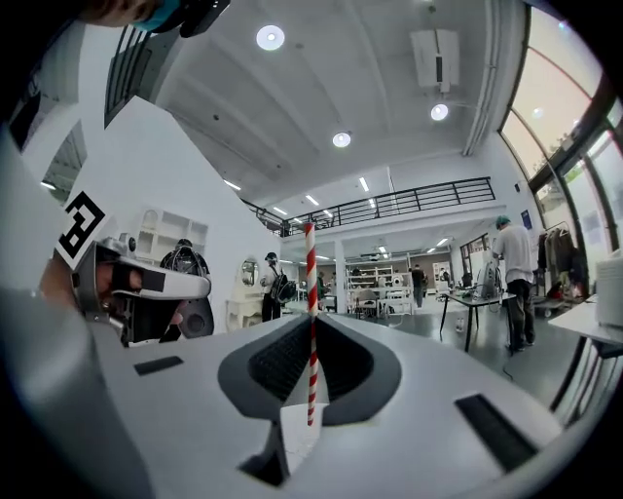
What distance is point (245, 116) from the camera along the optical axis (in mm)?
4004

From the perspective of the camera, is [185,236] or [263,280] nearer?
[185,236]

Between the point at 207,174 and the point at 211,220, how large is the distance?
901 mm

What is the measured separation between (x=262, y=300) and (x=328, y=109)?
19.275ft

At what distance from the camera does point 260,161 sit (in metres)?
6.14

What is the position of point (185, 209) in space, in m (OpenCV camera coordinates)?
(-1.953, -0.545, 1.780)

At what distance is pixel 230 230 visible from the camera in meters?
2.51

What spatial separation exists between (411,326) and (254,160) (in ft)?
27.21

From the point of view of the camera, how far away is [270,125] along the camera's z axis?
14.594ft

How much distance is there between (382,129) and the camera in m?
4.21

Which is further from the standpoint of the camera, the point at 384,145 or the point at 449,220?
the point at 384,145

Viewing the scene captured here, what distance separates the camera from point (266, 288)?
8.238 ft

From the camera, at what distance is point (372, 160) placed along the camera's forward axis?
189.02 inches

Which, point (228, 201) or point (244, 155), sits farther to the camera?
point (244, 155)

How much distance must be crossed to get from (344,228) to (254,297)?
3.44 metres

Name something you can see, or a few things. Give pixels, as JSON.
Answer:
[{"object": "straw", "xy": [311, 283]}, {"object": "person", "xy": [514, 283]}]

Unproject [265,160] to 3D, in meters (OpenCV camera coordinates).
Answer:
(-2.278, -3.932, 6.108)

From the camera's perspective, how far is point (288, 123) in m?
4.41
